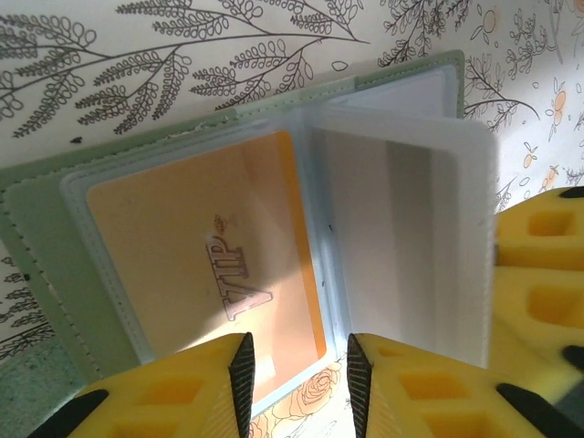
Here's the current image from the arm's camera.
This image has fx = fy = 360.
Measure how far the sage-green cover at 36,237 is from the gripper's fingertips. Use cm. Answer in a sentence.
The distance separating the sage-green cover at 36,237 from the fingertips is 6.9 cm.
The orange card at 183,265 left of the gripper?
yes
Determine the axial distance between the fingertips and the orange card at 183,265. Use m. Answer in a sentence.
The fingertips would come level with the orange card at 183,265 after a forward move of 0.015 m.
